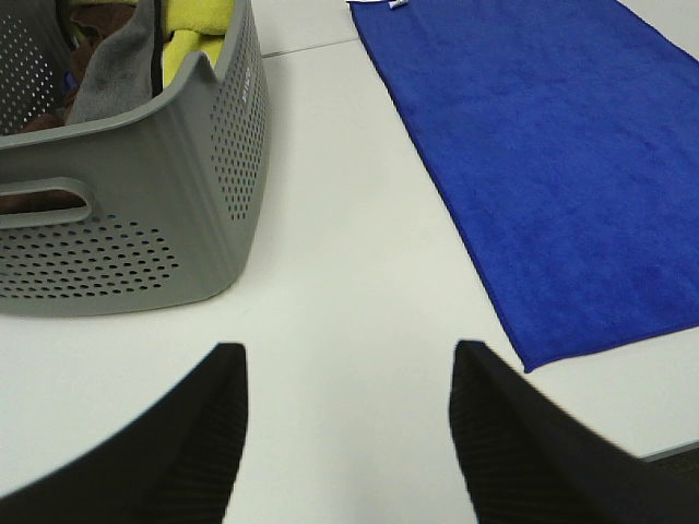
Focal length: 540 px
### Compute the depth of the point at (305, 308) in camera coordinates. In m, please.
0.433m.

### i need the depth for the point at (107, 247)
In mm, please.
373mm.

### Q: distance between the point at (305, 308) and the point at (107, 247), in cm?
15.3cm.

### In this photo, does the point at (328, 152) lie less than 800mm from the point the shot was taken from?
Yes.

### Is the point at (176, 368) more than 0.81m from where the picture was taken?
No.

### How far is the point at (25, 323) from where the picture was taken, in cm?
45.1cm.

